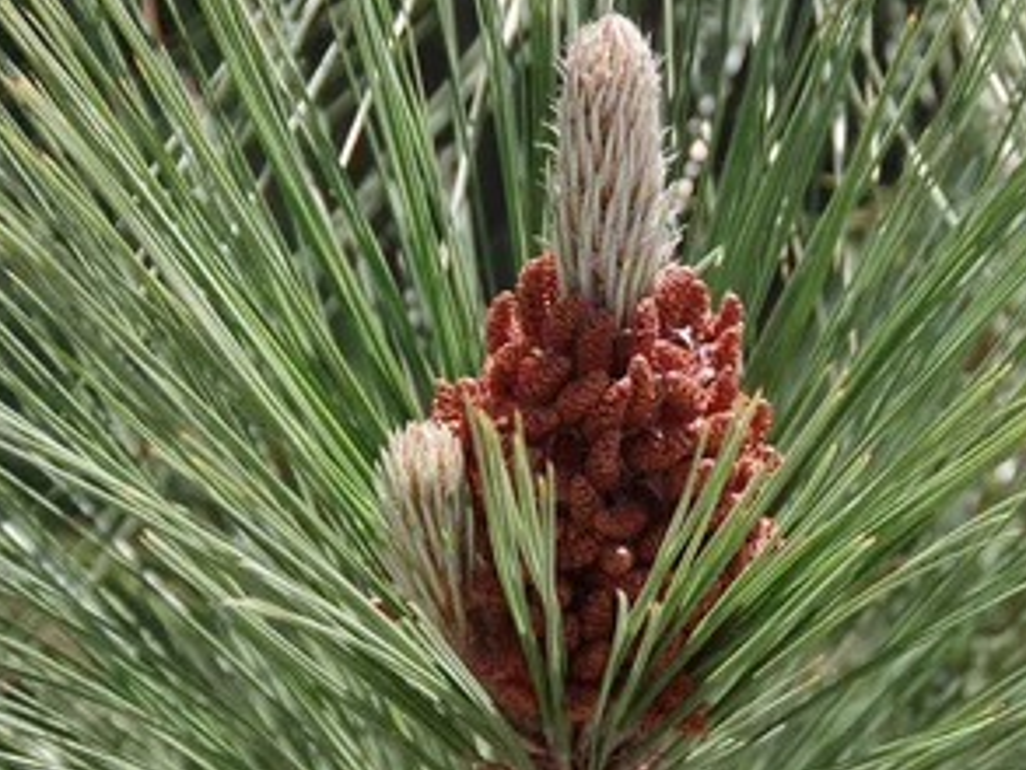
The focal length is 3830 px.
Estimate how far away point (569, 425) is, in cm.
54.1
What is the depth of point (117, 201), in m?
0.543
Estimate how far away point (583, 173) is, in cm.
52.5
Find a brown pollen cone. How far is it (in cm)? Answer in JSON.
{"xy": [607, 463], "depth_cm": 53.6}
